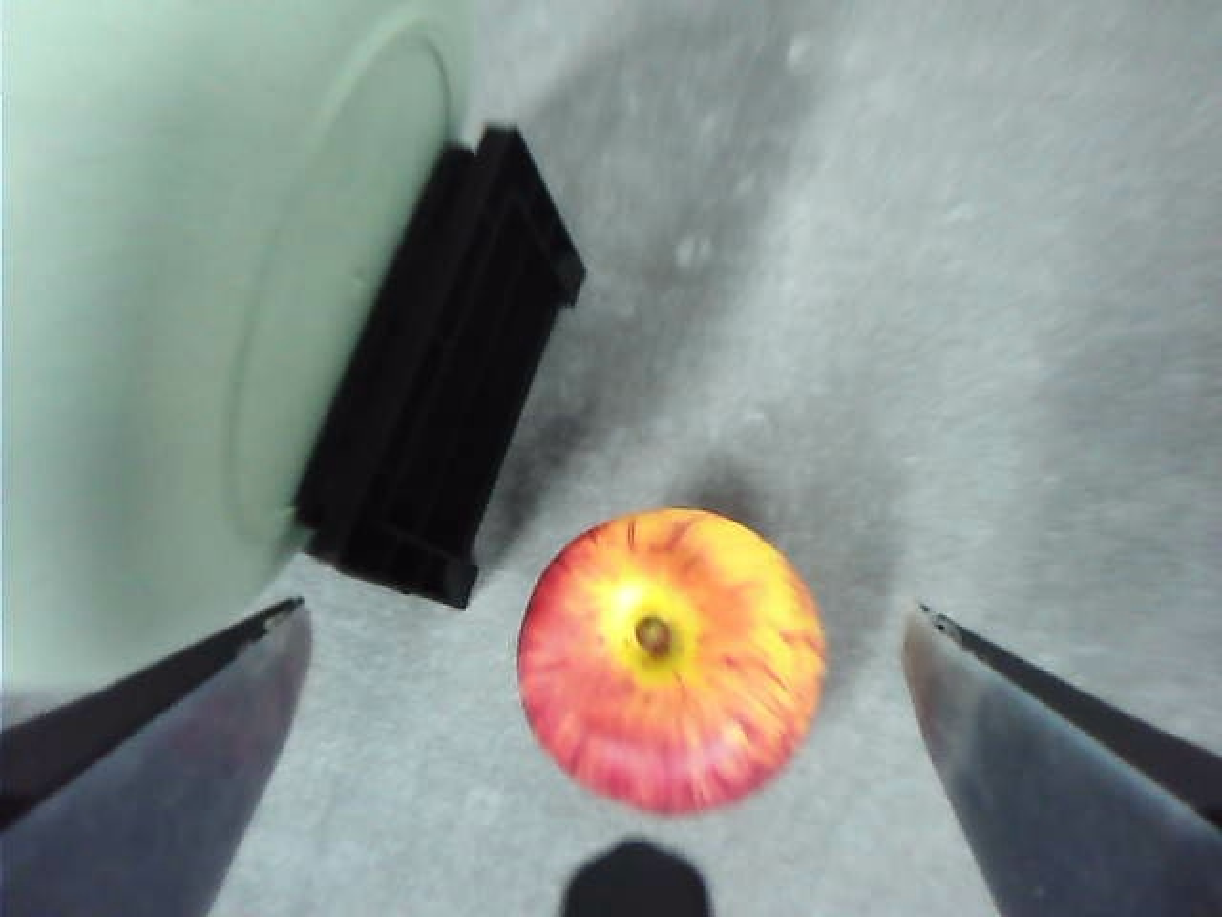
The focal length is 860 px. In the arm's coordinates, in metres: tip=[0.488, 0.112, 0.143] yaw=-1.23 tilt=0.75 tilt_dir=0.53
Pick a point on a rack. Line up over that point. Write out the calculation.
Rack: at (443, 373)
Going straight down, the gripper lands at: (669, 668)
Offset right in the image ≈ -0.056 m
Offset up in the image ≈ 0.074 m
Image right, in the arm's axes = (cos(yaw), sin(yaw)) = (cos(-1.23), sin(-1.23)) = (0.334, -0.942)
Image up, in the arm's axes = (-sin(yaw), cos(yaw)) = (0.942, 0.334)
Move = offset right * image right + offset up * image up = -0.056 * (0.334, -0.942) + 0.074 * (0.942, 0.334) = (0.051, 0.077) m
Target = tip + move = (0.488, 0.112) + (0.051, 0.077) = (0.539, 0.189) m
Distance to move = sqrt(0.051^2 + 0.077^2) = 0.092 m
Lined up already (within 0.02 m)? 0.092 >= 0.02, so no
